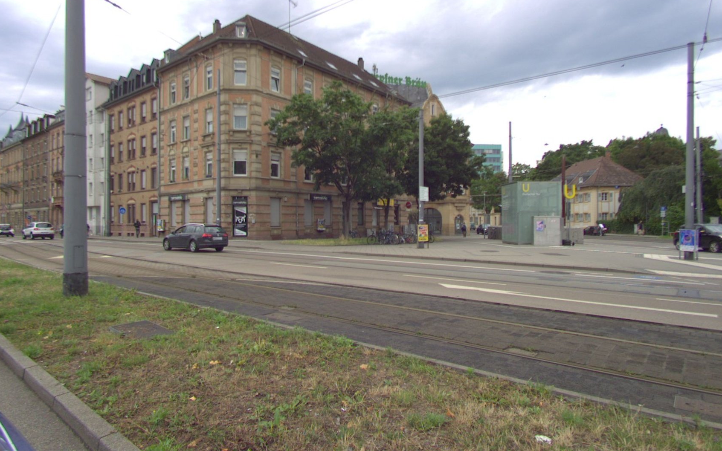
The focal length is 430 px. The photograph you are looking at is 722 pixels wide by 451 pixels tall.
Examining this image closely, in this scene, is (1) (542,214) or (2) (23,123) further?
(2) (23,123)

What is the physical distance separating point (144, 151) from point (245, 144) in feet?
47.9

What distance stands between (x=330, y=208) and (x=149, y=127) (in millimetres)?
19315

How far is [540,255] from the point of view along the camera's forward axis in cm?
1959

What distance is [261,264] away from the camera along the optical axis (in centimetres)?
1596

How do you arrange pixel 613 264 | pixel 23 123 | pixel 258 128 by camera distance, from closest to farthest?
pixel 613 264 → pixel 258 128 → pixel 23 123

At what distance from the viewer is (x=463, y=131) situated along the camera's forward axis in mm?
39105

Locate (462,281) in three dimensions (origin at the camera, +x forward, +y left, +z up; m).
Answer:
(11.27, -2.63, -1.43)

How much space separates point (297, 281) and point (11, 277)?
24.1ft

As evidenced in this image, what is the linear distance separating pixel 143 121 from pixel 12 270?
3380 cm

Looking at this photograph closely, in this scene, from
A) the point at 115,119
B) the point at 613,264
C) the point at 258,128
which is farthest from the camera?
the point at 115,119

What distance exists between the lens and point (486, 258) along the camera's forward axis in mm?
18199

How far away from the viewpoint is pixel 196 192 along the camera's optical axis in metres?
34.8

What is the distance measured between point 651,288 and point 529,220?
63.5 ft

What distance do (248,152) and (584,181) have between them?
202 ft

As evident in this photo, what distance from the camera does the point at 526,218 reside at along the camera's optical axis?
1124 inches

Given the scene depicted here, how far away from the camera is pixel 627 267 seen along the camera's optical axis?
49.8 ft

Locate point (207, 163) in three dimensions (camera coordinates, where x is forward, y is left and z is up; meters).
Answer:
(34.45, 12.76, 4.95)

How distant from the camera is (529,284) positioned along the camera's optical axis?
1086 centimetres

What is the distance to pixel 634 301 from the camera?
8527 millimetres

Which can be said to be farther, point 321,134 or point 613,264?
point 321,134

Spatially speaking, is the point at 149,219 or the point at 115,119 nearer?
the point at 149,219

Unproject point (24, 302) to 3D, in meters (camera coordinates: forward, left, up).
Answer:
(7.25, 5.97, -1.32)
